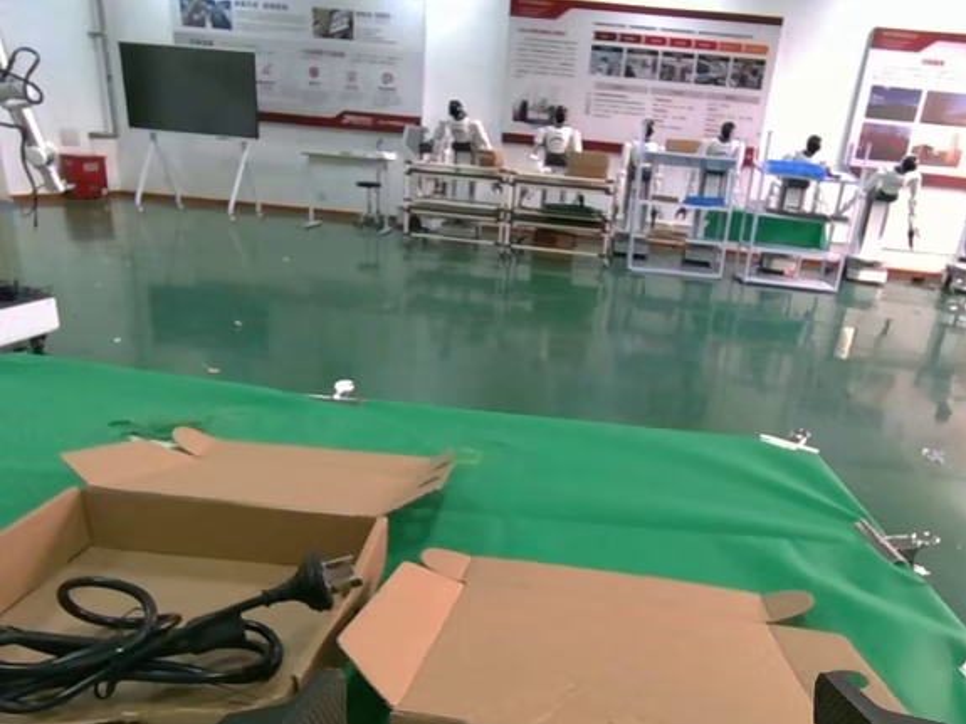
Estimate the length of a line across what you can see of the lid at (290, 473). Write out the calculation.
Physical size ~ 31.1 cm
Opposite edges: (66, 453), (439, 487)
Size in pixels = sqrt((439 - 66)**2 + (487 - 453)**2) = 375 px
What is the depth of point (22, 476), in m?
0.601
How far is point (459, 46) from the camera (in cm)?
568.3
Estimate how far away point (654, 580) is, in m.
0.526
